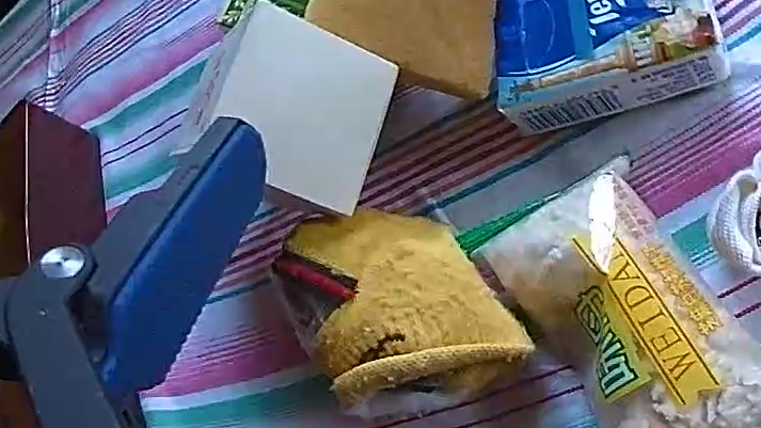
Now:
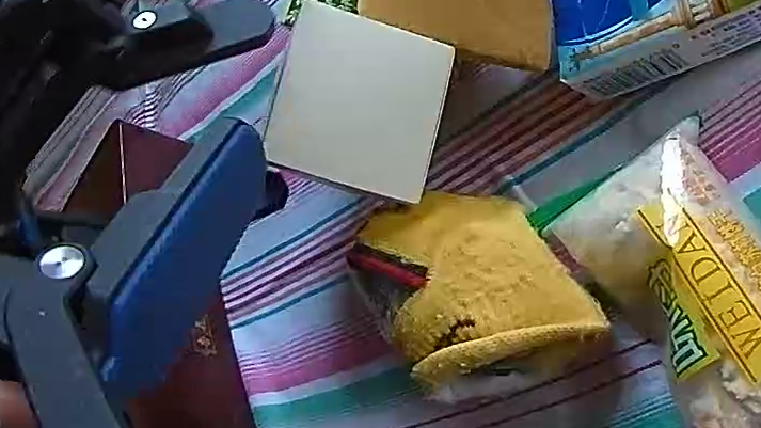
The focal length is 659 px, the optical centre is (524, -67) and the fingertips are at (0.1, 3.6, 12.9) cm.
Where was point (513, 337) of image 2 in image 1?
[443, 354]
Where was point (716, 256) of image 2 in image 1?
[649, 285]
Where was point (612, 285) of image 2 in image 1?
[537, 310]
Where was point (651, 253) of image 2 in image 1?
[583, 279]
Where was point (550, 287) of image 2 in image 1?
[479, 307]
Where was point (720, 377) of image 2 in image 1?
[650, 399]
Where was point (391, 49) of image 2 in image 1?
[337, 61]
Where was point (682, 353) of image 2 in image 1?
[612, 376]
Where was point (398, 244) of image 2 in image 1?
[329, 255]
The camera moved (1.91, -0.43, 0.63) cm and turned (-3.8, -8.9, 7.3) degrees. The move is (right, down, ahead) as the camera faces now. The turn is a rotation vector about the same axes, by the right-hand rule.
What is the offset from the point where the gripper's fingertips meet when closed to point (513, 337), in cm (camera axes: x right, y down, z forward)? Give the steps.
Match in image 1: (443, 354)
Lens distortion: large, but it has little effect on this depth
Without the rotation = (443, 354) rotated by (3.8, 8.9, -7.3) degrees = (596, 295)
Parallax in x = 596 - 513 = 83 px
Pixels from centre = 596 - 524 = 72 px
Depth = (focal length * move right - pixels from centre * move ahead) / parallax = (659 * 1.91 - 72 * 0.63) / 83 = (1258.69 - 45.36) / 83 = 1213.33 / 83 = 14.6 cm
Right of the camera ≈ -0.3 cm
Down from the camera ≈ 10.4 cm
From the fingertips = (right, down, depth) - fingertips = (-0.3, 10.4, 14.6) - (0.1, 3.6, 12.9) = (-0.4, 6.8, 1.7) cm
Between the fingers? no
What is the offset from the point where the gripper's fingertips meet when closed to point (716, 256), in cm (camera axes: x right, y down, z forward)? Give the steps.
Match in image 1: (649, 285)
Lens distortion: large, but it has little effect on this depth
Without the rotation = (649, 285) rotated by (3.8, 8.9, -7.3) degrees = (796, 220)
Parallax in x = 796 - 716 = 80 px
Pixels from centre = 796 - 524 = 272 px
Depth = (focal length * move right - pixels from centre * move ahead) / parallax = (659 * 1.91 - 272 * 0.63) / 80 = (1258.69 - 171.36) / 80 = 1087.33 / 80 = 13.6 cm
Right of the camera ≈ 4.5 cm
Down from the camera ≈ 7.6 cm
From the fingertips = (right, down, depth) - fingertips = (4.5, 7.6, 13.6) - (0.1, 3.6, 12.9) = (4.4, 4.0, 0.7) cm
Between the fingers? no
